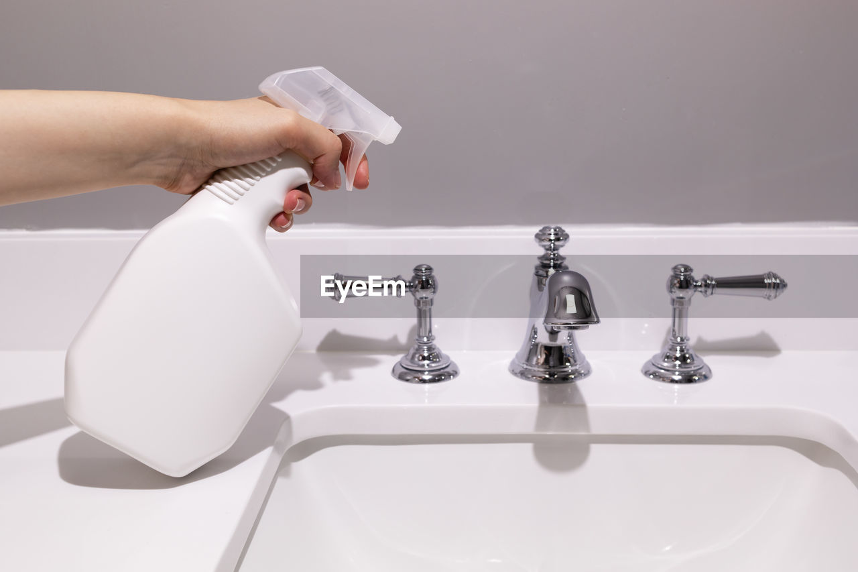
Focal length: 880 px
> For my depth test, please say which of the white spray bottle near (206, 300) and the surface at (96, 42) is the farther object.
the surface at (96, 42)
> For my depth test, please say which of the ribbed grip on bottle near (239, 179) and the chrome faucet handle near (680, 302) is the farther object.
the chrome faucet handle
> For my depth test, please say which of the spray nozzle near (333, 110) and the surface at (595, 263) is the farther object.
the surface at (595, 263)
